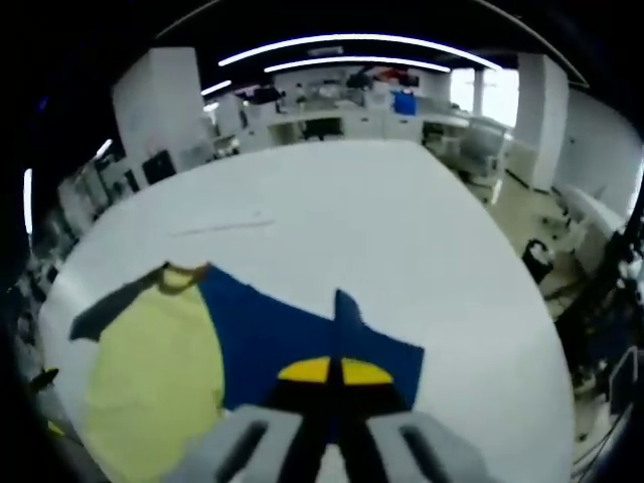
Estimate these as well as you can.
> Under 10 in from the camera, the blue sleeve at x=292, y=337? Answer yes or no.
yes
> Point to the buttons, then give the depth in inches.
I can't see the buttons here.
